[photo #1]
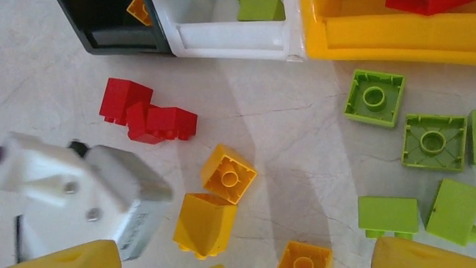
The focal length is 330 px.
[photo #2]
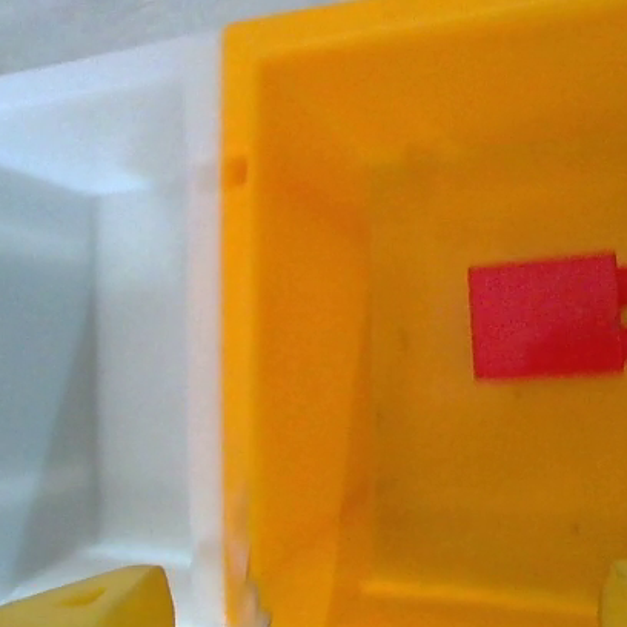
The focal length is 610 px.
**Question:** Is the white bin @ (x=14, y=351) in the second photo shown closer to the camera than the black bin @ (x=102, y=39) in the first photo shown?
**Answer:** yes

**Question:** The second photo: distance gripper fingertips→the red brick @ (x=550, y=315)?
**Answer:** 0.093 metres

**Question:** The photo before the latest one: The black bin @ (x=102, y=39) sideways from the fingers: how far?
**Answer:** 0.142 metres left

